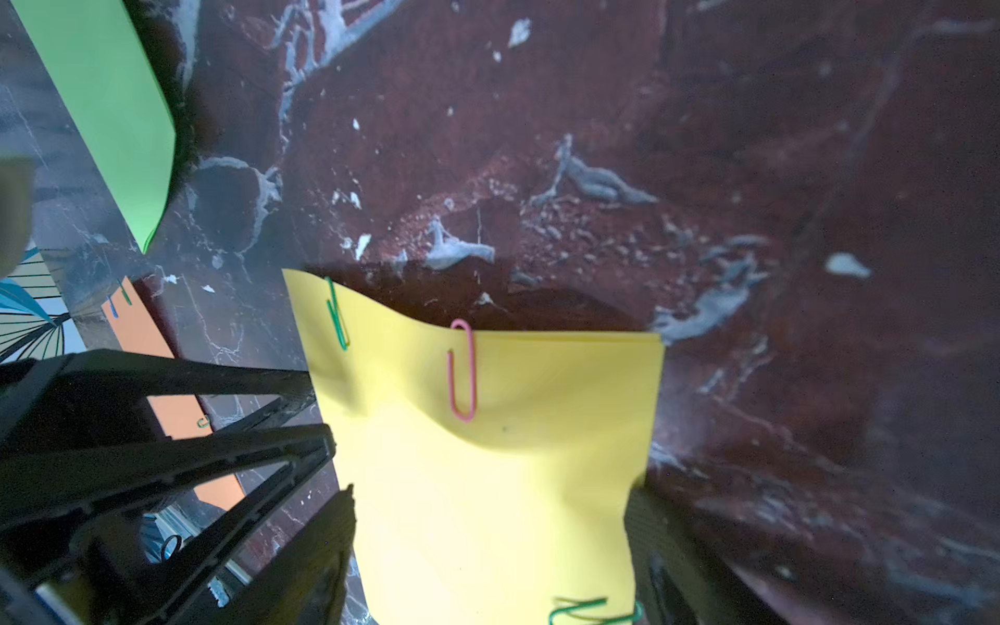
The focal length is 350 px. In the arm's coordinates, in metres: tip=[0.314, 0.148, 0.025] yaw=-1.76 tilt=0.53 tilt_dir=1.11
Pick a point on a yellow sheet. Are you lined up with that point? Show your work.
Yellow sheet: at (491, 502)
Spot straight below the gripper: (520, 467)
Offset right in the picture: about -0.011 m
Offset up in the picture: about -0.020 m
Picture right, in the arm's axes = (cos(yaw), sin(yaw)) = (cos(-1.76), sin(-1.76)) = (-0.188, -0.982)
Picture up, in the arm's axes = (-sin(yaw), cos(yaw)) = (0.982, -0.188)
Move = offset right * picture right + offset up * picture up = -0.011 * (-0.188, -0.982) + (-0.020) * (0.982, -0.188) = (-0.018, 0.015) m
New position = tip + move = (0.314, 0.148) + (-0.018, 0.015) = (0.296, 0.163) m
Length of the move = sqrt((-0.018)^2 + 0.015^2) = 0.023 m
Lined up (within 0.02 m)? 0.023 >= 0.02, so no
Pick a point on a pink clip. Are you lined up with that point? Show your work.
Pink clip: at (460, 322)
Spot straight below the gripper: (520, 467)
Offset right in the picture: about -0.024 m
Offset up in the picture: about 0.039 m
Picture right, in the arm's axes = (cos(yaw), sin(yaw)) = (cos(-1.76), sin(-1.76)) = (-0.188, -0.982)
Picture up, in the arm's axes = (-sin(yaw), cos(yaw)) = (0.982, -0.188)
Move = offset right * picture right + offset up * picture up = -0.024 * (-0.188, -0.982) + 0.039 * (0.982, -0.188) = (0.043, 0.016) m
New position = tip + move = (0.314, 0.148) + (0.043, 0.016) = (0.357, 0.164) m
Length of the move = sqrt(0.043^2 + 0.016^2) = 0.046 m
Lined up (within 0.02 m)? 0.046 >= 0.02, so no
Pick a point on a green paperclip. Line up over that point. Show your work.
Green paperclip: at (599, 602)
Spot straight below the gripper: (520, 467)
Offset right in the picture: about 0.027 m
Offset up in the picture: about -0.039 m
Picture right, in the arm's axes = (cos(yaw), sin(yaw)) = (cos(-1.76), sin(-1.76)) = (-0.188, -0.982)
Picture up, in the arm's axes = (-sin(yaw), cos(yaw)) = (0.982, -0.188)
Move = offset right * picture right + offset up * picture up = 0.027 * (-0.188, -0.982) + (-0.039) * (0.982, -0.188) = (-0.043, -0.019) m
New position = tip + move = (0.314, 0.148) + (-0.043, -0.019) = (0.271, 0.129) m
Length of the move = sqrt((-0.043)^2 + (-0.019)^2) = 0.047 m
Lined up before moving (within 0.02 m)? 0.047 >= 0.02, so no
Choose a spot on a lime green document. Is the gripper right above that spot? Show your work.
Lime green document: at (85, 37)
Spot straight below the gripper: (520, 467)
Offset right in the picture: about -0.253 m
Offset up in the picture: about 0.143 m
Picture right, in the arm's axes = (cos(yaw), sin(yaw)) = (cos(-1.76), sin(-1.76)) = (-0.188, -0.982)
Picture up, in the arm's axes = (-sin(yaw), cos(yaw)) = (0.982, -0.188)
Move = offset right * picture right + offset up * picture up = -0.253 * (-0.188, -0.982) + 0.143 * (0.982, -0.188) = (0.188, 0.222) m
New position = tip + move = (0.314, 0.148) + (0.188, 0.222) = (0.502, 0.370) m
Length of the move = sqrt(0.188^2 + 0.222^2) = 0.291 m
Lined up (within 0.02 m)? 0.291 >= 0.02, so no
